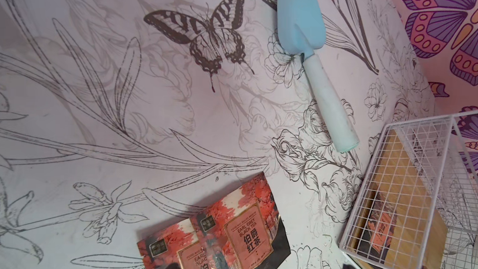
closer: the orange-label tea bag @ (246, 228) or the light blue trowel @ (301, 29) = orange-label tea bag
